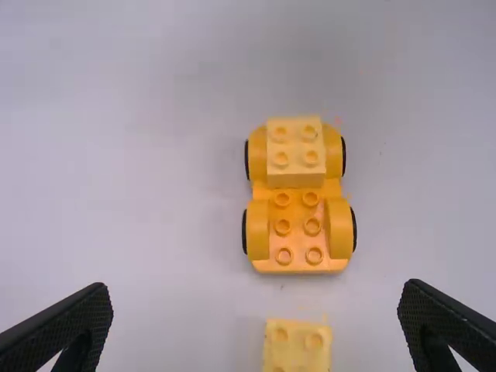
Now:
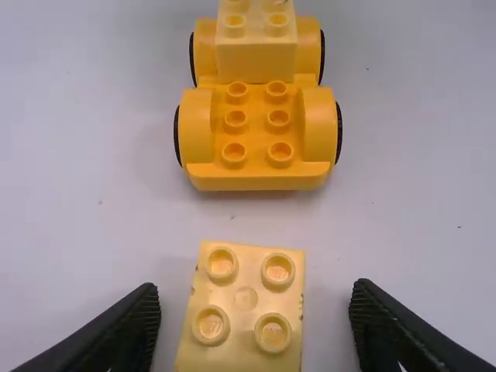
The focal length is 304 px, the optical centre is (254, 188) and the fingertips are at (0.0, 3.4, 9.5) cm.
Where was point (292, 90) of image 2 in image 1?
[321, 195]
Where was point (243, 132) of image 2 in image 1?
[288, 235]
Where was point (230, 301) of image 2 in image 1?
[288, 362]
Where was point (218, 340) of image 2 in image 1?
out of view
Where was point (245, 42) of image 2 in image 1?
[288, 172]
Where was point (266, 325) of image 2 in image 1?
out of view
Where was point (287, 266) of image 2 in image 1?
[321, 339]
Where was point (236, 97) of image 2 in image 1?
[282, 205]
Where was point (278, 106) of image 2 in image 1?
[312, 212]
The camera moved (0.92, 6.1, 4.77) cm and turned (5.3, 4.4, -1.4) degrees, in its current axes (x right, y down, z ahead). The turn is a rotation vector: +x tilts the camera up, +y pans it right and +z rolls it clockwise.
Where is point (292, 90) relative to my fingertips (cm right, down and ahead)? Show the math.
Match in image 1: (321, 195)
Lens distortion: small
Without the rotation = (321, 195) rotated by (-5.3, -4.4, 1.4) degrees = (297, 224)
Shift in y = 224 - 90 = 134 px
Pixels from centre = 224 - 188 = 36 px
Depth = (focal length × move down - pixels from centre × move ahead) / shift = (304 × 6.1 - 36 × 4.77) / 134 = (1854.4 - 171.72) / 134 = 1682.68 / 134 = 12.6 cm
Right of the camera = (x - centre x) × depth / focal length = (292 - 254) × 12.6 / 304 = 1.6 cm
Down from the camera = (y - centre y) × depth / focal length = (90 - 188) × 12.6 / 304 = -4.1 cm
Offset = (right, down, depth) - fingertips = (1.6, -4.1, 12.6) - (0.0, 3.4, 9.5) = (1.6, -7.5, 3.1) cm
If I closed now, would that point be between the fingertips? no
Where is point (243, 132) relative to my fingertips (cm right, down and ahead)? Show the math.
Match in image 1: (288, 235)
Lens distortion: small
Without the rotation = (288, 235) rotated by (-5.3, -4.4, 1.4) degrees = (263, 265)
Shift in y = 265 - 132 = 133 px
Pixels from centre = 265 - 188 = 77 px
Depth = (focal length × move down - pixels from centre × move ahead) / shift = (304 × 6.1 - 77 × 4.77) / 133 = (1854.4 - 367.29) / 133 = 1487.11 / 133 = 11.2 cm
Right of the camera = (x - centre x) × depth / focal length = (243 - 254) × 11.2 / 304 = -0.4 cm
Down from the camera = (y - centre y) × depth / focal length = (132 - 188) × 11.2 / 304 = -2.1 cm
Offset = (right, down, depth) - fingertips = (-0.4, -2.1, 11.2) - (0.0, 3.4, 9.5) = (-0.4, -5.5, 1.7) cm
If I closed now, would that point be between the fingertips? no
